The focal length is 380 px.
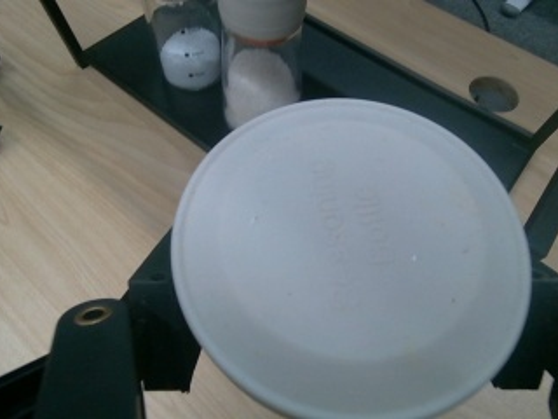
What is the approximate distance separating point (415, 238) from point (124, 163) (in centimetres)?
31.3

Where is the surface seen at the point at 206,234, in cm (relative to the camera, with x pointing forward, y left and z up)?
(7.3, 1.4, -0.5)

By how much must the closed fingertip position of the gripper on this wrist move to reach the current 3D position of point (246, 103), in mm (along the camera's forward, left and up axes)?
(185, 37, 89)

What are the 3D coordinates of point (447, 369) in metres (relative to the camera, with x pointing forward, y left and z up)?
(0.060, -0.027, -0.026)

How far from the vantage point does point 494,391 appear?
238 millimetres

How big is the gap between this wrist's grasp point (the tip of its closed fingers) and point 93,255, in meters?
0.241

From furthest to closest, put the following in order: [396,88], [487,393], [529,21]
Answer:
[529,21], [396,88], [487,393]

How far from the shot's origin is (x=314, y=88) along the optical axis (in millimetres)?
374

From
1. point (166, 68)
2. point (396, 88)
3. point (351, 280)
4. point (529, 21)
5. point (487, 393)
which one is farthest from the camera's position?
point (529, 21)

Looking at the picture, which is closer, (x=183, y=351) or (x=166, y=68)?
(x=183, y=351)

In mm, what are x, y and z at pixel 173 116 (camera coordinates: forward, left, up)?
(352, 97, 86)

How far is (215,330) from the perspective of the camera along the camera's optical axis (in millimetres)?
65

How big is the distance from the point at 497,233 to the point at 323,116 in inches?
1.69

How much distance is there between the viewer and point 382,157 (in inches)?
3.13

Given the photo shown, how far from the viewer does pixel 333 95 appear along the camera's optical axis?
0.372 metres

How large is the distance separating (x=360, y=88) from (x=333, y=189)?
330mm

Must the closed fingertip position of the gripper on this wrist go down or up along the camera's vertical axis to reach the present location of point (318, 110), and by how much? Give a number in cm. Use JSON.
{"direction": "up", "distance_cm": 2.9}

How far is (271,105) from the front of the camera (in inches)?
11.70

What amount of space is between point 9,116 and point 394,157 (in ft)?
1.318

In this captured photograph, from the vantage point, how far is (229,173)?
0.261 ft

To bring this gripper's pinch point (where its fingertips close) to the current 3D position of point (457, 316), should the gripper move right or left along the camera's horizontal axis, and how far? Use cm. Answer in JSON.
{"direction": "right", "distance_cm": 1.9}

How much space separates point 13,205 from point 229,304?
32.5cm

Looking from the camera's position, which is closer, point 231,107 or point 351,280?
point 351,280

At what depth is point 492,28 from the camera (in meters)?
1.583

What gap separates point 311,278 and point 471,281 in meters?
0.029

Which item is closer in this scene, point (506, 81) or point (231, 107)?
point (231, 107)

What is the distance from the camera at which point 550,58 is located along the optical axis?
4.878 feet
